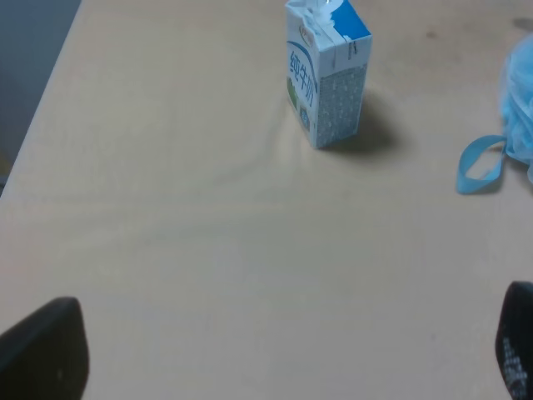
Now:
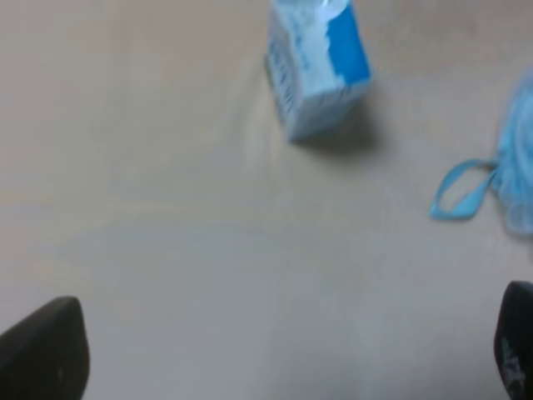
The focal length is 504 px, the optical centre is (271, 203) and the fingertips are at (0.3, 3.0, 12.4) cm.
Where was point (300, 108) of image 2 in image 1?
[318, 75]
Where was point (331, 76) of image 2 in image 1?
[338, 37]
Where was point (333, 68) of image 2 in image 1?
[340, 34]
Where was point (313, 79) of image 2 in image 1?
[324, 41]
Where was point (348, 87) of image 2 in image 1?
[354, 41]
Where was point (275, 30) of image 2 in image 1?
[291, 35]
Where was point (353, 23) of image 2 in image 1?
[351, 9]
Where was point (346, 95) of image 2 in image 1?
[354, 54]
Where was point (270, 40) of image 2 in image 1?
[289, 55]
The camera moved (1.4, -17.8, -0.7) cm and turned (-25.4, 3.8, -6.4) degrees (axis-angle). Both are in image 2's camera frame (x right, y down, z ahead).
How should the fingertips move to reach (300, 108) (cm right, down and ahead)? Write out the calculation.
Match in image 1: (318, 75)
Lens distortion: small
With the camera's turn undone = (318, 75) rotated by (25.4, -3.8, 6.4) degrees = (324, -206)
Parallax in y = -206 - 108 = -314 px
Pixels from centre = -206 - 203 = -409 px
Depth = (focal length * move down - pixels from centre * move ahead) / parallax = (504 * (-17.8) - (-409) * (-0.7)) / (-314) = (-8971.2 - 286.3) / (-314) = -9257.5 / (-314) = 29.5 cm
Right of the camera = (x - centre x) * depth / focal length = (300 - 271) * 29.5 / 504 = 1.7 cm
Down from the camera = (y - centre y) * depth / focal length = (108 - 203) * 29.5 / 504 = -5.6 cm
Offset = (right, down, depth) - fingertips = (1.7, -5.6, 29.5) - (0.3, 3.0, 12.4) = (1.4, -8.6, 17.1) cm
Between the fingers? no
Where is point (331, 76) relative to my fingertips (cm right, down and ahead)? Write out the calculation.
Match in image 1: (338, 37)
Lens distortion: small
With the camera's turn undone = (338, 37) rotated by (25.4, -3.8, 6.4) degrees = (357, -263)
Parallax in y = -263 - 76 = -339 px
Pixels from centre = -263 - 203 = -466 px
Depth = (focal length * move down - pixels from centre * move ahead) / parallax = (504 * (-17.8) - (-466) * (-0.7)) / (-339) = (-8971.2 - 326.2) / (-339) = -9297.4 / (-339) = 27.4 cm
Right of the camera = (x - centre x) * depth / focal length = (331 - 271) * 27.4 / 504 = 3.3 cm
Down from the camera = (y - centre y) * depth / focal length = (76 - 203) * 27.4 / 504 = -6.9 cm
Offset = (right, down, depth) - fingertips = (3.3, -6.9, 27.4) - (0.3, 3.0, 12.4) = (3.0, -9.9, 15.0) cm
Between the fingers? no
